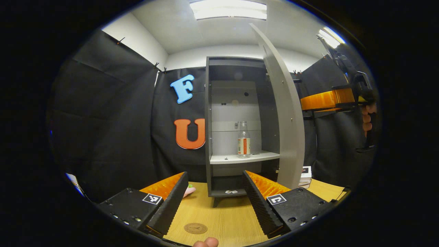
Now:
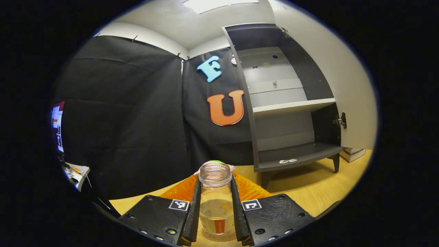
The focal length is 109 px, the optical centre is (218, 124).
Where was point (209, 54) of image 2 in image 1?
[185, 70]
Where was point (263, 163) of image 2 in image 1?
[214, 191]
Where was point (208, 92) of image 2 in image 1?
[176, 113]
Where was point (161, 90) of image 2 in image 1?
[133, 106]
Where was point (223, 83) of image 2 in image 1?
[191, 107]
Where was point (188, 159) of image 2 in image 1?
[155, 173]
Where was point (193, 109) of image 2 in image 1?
[160, 128]
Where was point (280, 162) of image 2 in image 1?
[226, 192]
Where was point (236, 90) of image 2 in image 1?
[202, 118]
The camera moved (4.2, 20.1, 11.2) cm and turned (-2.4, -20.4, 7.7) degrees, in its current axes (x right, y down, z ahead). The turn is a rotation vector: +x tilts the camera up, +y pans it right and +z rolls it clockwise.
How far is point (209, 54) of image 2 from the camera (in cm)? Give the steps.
In image 1: (185, 70)
Lens distortion: too large to triangulate
Depth by eye ~ 102.9 cm
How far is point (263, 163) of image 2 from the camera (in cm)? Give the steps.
In image 1: (214, 191)
Lens distortion: too large to triangulate
Depth by eye ~ 31.9 cm
